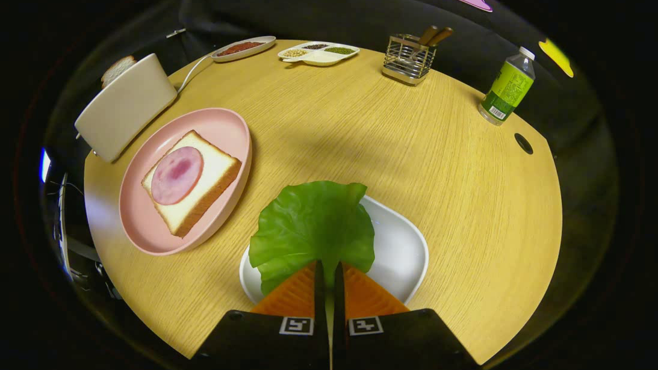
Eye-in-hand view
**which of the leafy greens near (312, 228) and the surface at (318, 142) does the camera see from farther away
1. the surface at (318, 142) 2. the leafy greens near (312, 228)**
1

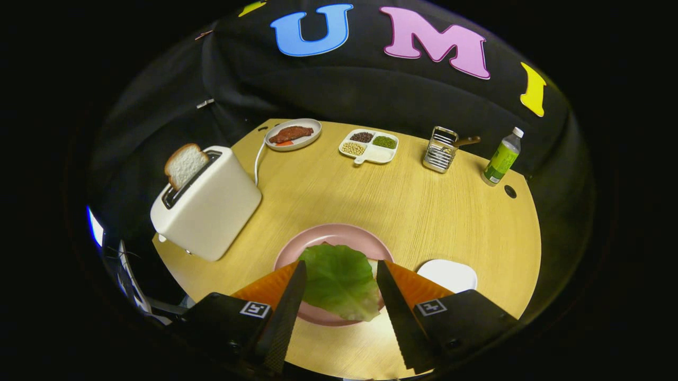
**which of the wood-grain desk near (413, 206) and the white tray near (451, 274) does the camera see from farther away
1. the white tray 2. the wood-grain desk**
2

